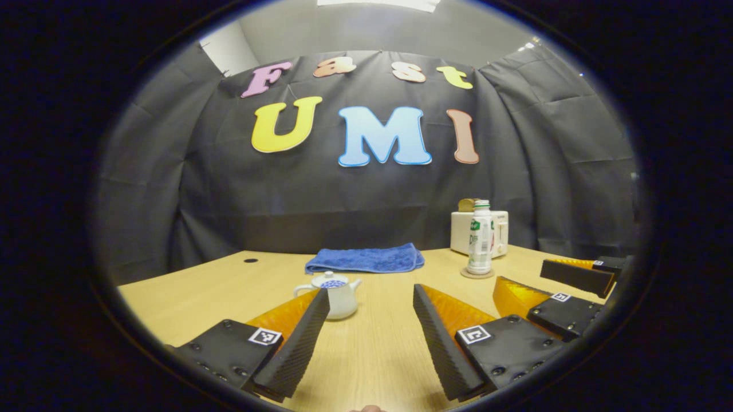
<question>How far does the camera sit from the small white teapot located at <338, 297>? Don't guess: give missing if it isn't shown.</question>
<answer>26.7 cm</answer>
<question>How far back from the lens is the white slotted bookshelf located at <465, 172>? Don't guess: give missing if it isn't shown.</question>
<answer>missing</answer>
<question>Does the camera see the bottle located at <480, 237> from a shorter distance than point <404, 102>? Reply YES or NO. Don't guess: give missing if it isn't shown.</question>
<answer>YES</answer>
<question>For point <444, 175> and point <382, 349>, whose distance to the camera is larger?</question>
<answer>Point <444, 175></answer>
